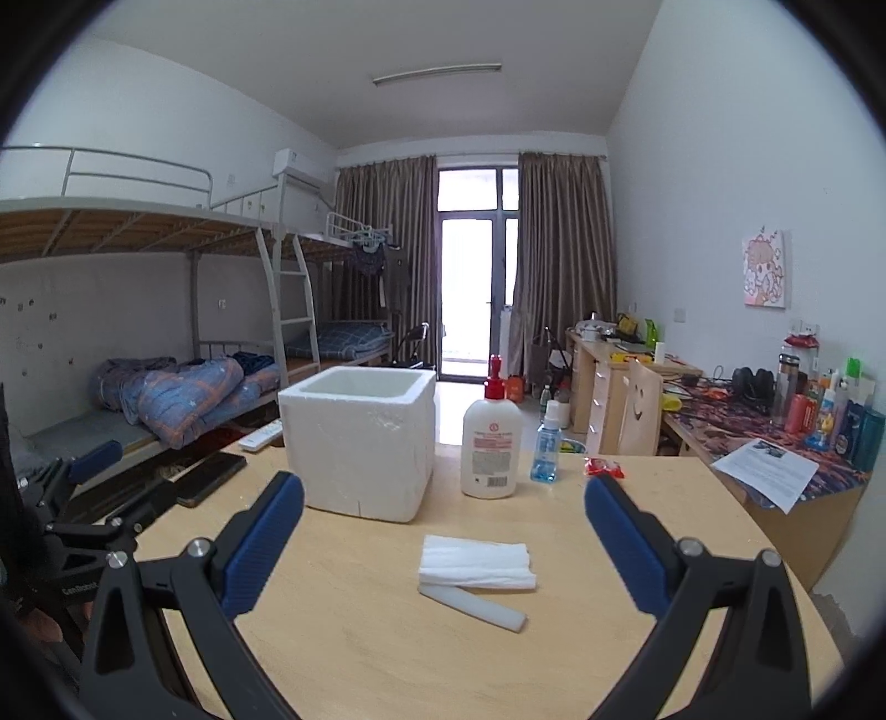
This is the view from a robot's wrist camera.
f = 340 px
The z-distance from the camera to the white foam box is 37.5 cm.
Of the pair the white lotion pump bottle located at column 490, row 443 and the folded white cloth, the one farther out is the white lotion pump bottle.
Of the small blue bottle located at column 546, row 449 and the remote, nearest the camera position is the small blue bottle.
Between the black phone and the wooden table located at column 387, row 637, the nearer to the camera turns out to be the wooden table.
